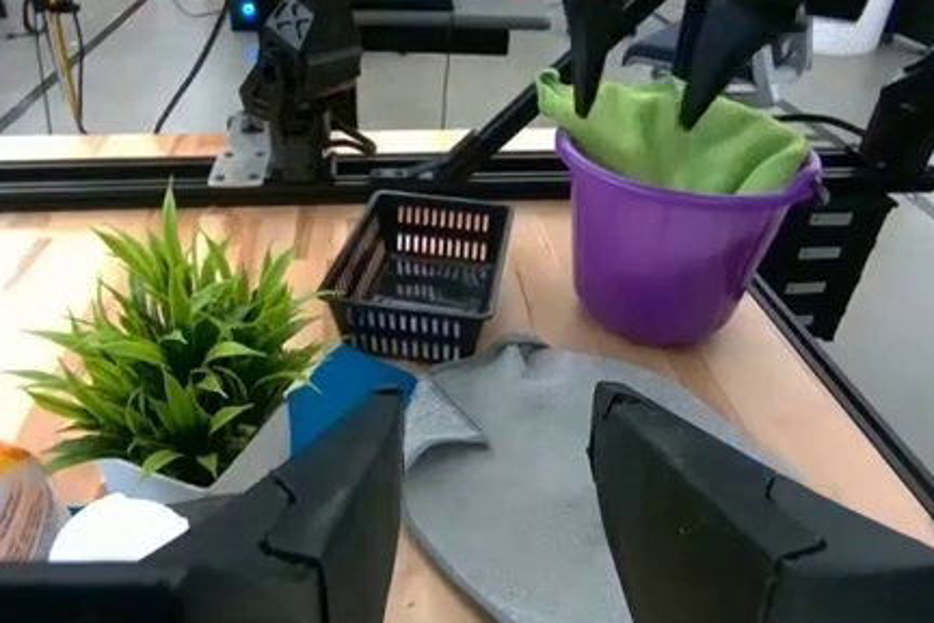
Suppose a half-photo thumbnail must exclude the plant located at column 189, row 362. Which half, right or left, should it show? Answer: right
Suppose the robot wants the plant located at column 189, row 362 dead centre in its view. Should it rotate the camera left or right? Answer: left
